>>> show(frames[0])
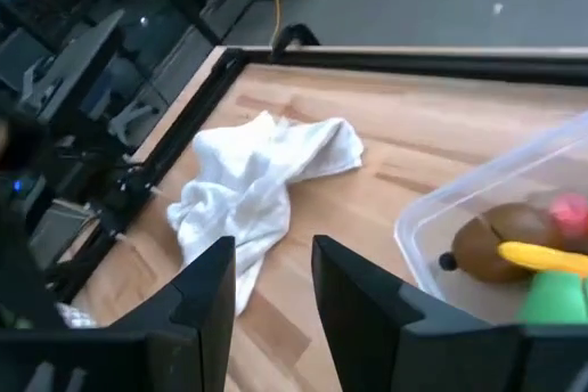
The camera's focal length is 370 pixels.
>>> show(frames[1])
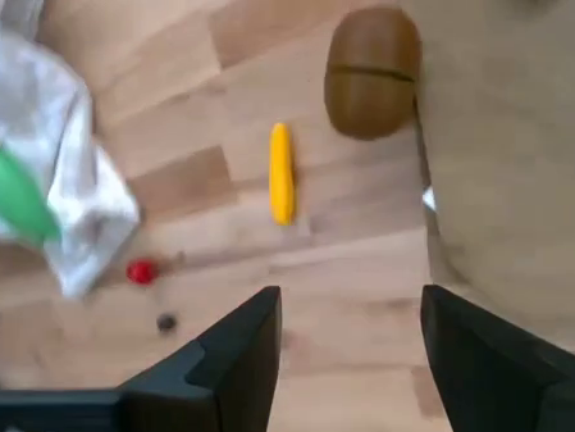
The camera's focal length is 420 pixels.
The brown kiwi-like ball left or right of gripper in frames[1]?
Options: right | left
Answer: right
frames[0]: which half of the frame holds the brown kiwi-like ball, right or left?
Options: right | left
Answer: right
